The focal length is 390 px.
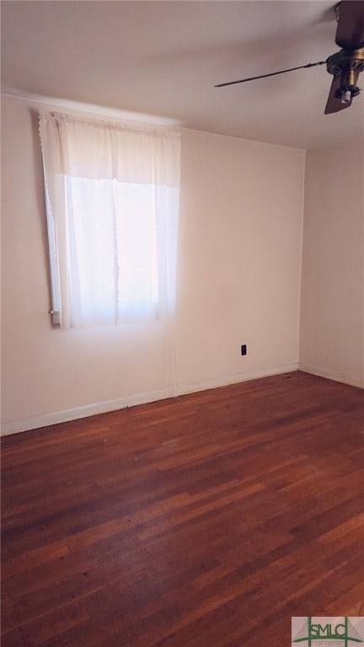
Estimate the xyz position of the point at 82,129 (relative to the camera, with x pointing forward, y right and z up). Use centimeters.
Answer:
(281, -72, 140)

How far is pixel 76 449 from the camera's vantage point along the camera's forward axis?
2.71 m

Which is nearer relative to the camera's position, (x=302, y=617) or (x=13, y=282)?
(x=302, y=617)

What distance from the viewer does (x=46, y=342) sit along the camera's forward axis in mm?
2982

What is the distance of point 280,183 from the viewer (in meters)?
4.04

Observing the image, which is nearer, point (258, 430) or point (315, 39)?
point (315, 39)

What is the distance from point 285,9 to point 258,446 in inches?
96.2

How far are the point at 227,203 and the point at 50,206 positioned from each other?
1694 millimetres

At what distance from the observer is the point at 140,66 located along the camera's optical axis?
7.20ft

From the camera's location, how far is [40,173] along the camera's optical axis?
2.80m

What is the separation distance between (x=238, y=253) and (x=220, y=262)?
251mm

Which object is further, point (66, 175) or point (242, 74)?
point (66, 175)

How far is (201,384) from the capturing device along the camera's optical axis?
384 centimetres

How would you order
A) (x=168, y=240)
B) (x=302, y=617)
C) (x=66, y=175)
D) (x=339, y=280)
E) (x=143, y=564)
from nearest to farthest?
1. (x=302, y=617)
2. (x=143, y=564)
3. (x=66, y=175)
4. (x=168, y=240)
5. (x=339, y=280)

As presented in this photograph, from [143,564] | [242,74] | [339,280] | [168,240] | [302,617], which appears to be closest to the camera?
[302,617]

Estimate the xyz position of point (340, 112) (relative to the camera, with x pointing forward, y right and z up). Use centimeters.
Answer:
(295, 120, 160)

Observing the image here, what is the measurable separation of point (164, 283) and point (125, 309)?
0.41m

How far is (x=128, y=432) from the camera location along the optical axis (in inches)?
116

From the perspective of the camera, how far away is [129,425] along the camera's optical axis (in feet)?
10.1

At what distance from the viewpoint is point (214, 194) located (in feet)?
11.9

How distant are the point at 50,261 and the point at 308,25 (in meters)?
2.12

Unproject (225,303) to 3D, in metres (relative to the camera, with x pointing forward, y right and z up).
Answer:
(3.86, 0.43, 0.20)

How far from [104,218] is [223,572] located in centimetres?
239
